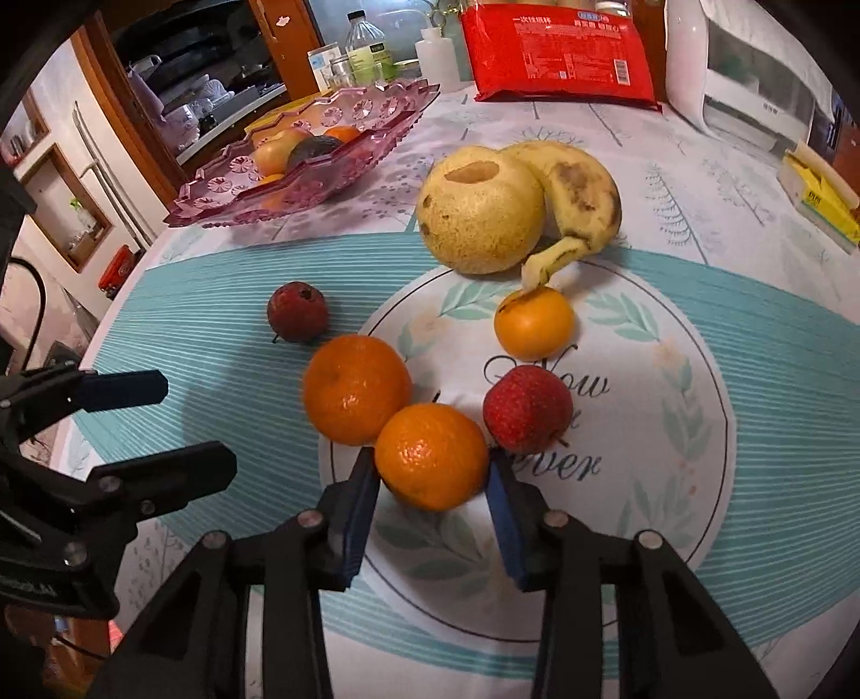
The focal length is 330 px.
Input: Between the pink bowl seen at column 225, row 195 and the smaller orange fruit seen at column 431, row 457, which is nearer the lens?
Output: the smaller orange fruit
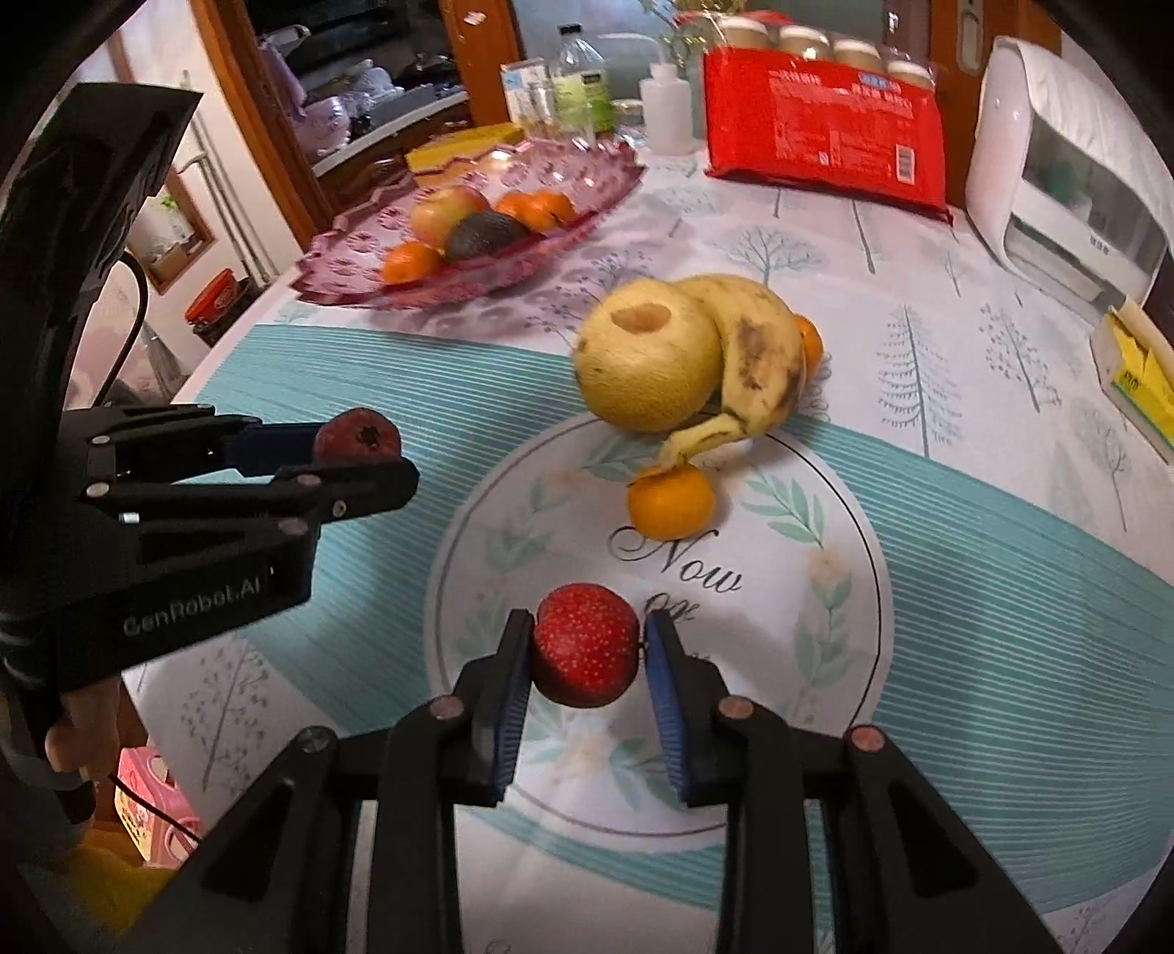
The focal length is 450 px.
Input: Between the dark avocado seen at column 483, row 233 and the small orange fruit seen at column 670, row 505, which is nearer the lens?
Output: the small orange fruit
